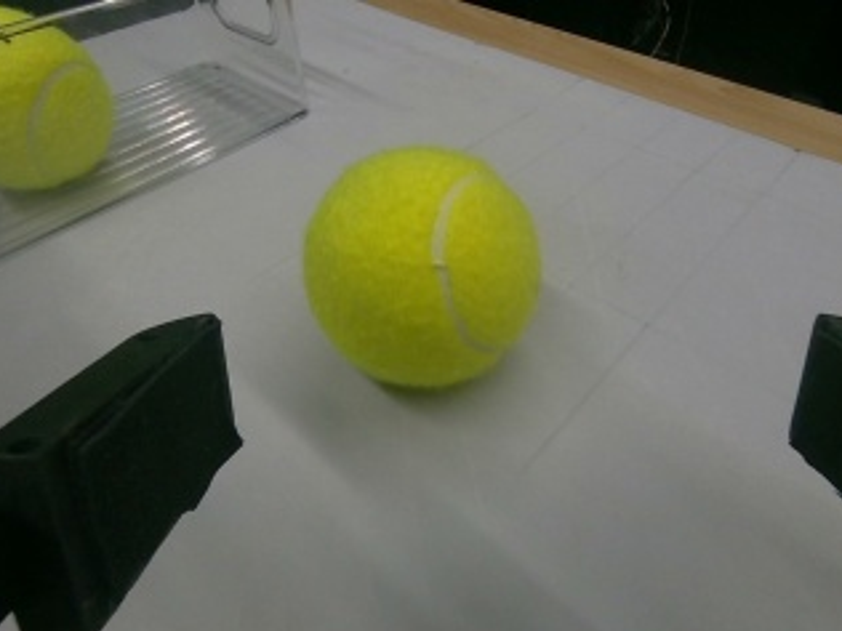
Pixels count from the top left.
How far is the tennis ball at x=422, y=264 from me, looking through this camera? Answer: 13.0 cm
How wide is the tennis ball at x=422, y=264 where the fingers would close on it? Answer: 6.0 cm
